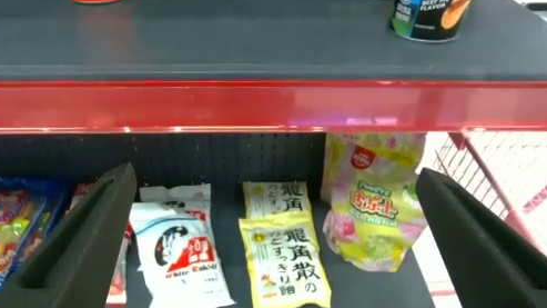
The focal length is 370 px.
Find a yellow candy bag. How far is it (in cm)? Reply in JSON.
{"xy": [287, 275], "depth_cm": 56.8}
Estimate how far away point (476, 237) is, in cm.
9.6
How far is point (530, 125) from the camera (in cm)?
29.3
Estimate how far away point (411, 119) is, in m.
0.285
